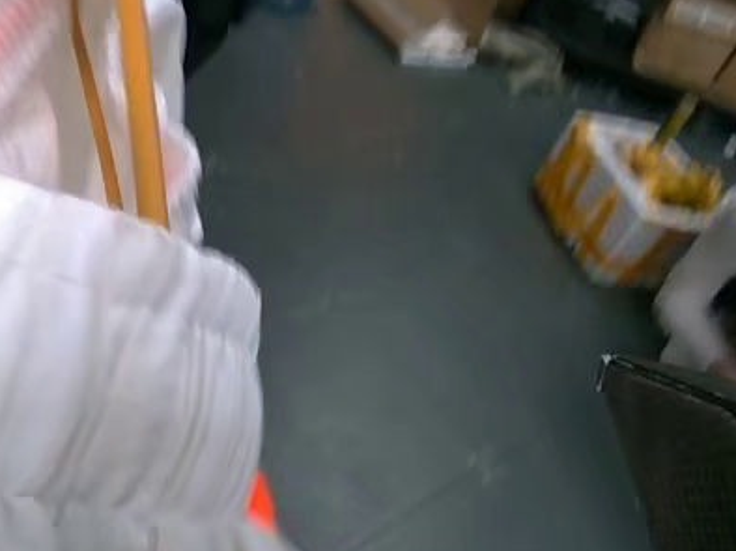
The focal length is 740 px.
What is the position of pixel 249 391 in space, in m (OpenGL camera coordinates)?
(-0.015, -0.015, -0.091)

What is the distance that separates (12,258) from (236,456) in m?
0.036

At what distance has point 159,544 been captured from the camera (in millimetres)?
84

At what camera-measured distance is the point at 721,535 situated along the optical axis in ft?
0.265

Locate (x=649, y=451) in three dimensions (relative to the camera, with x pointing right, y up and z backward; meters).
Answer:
(0.035, -0.022, -0.095)

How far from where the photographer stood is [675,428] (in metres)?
0.090

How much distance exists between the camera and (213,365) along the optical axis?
3.51 inches

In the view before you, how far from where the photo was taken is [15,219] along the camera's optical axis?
77 mm

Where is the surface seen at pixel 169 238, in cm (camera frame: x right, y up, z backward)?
(-2.4, 0.5, -8.7)

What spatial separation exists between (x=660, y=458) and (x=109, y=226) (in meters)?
0.072

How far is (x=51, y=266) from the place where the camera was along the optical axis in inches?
3.23

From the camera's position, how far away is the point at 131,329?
3.54 inches

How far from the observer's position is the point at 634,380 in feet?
0.325

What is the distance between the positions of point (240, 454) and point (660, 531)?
5.2cm

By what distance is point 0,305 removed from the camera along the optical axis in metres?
0.078

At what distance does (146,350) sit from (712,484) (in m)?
0.067
